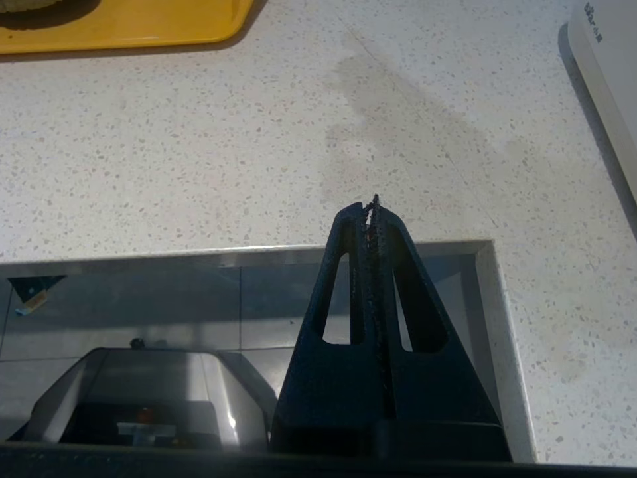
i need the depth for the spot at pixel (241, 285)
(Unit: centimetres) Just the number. 111.6
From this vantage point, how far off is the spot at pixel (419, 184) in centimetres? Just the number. 31.3
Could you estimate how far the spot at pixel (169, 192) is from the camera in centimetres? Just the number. 30.8
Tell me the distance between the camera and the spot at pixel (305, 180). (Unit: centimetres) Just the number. 31.3
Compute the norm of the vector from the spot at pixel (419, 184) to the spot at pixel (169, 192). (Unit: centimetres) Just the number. 18.1
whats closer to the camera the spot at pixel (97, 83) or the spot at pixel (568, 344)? spot at pixel (568, 344)
